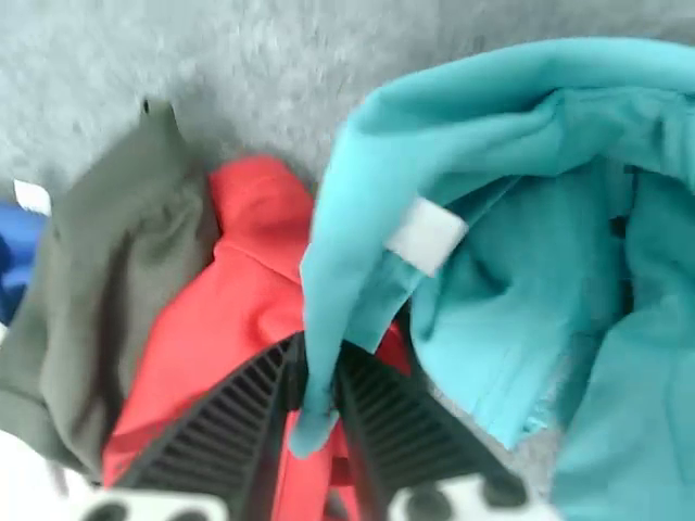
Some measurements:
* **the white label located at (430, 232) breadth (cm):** 1.2
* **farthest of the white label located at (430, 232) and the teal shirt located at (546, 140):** teal shirt
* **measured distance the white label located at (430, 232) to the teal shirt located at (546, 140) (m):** 0.052
